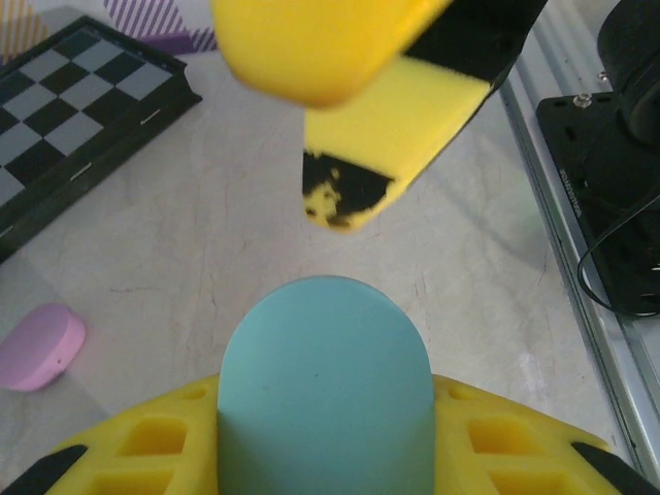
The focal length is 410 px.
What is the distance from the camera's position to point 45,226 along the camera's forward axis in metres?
0.353

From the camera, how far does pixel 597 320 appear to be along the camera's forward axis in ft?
0.845

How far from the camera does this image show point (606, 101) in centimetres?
34.4

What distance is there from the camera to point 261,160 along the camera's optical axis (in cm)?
36.4

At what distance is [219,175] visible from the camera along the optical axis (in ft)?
1.183

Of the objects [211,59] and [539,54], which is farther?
[211,59]

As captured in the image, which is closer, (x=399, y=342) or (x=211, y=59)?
(x=399, y=342)

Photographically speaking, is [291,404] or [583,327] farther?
[583,327]

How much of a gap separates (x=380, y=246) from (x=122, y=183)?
244 millimetres

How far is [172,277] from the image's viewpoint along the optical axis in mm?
311

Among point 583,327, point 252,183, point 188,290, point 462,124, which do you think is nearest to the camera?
point 462,124

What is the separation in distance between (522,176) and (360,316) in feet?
0.981

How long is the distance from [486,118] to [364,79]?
1.178 feet

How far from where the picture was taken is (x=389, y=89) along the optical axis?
115 millimetres

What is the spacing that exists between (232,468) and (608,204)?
312mm

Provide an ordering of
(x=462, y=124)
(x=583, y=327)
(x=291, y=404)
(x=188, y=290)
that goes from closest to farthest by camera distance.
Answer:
(x=291, y=404), (x=462, y=124), (x=583, y=327), (x=188, y=290)

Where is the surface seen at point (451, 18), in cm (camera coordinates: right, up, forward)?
(3.8, 6.9, 12.0)

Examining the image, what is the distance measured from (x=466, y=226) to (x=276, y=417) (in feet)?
0.870

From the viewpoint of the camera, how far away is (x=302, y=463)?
6.8 centimetres

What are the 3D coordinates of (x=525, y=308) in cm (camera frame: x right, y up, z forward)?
(13.3, -4.0, 26.7)

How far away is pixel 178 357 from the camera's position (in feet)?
0.912

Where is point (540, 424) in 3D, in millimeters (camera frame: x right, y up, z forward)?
(35, -29, 65)

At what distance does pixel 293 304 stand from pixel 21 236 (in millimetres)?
364
